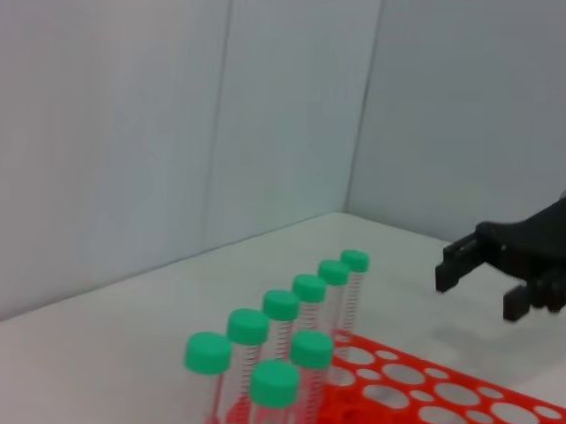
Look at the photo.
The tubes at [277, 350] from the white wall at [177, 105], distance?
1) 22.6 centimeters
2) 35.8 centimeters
2
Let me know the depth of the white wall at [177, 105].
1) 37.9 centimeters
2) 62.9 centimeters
2
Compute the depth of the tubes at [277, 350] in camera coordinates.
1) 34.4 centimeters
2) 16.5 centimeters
1
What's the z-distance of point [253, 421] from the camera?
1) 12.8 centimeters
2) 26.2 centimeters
2
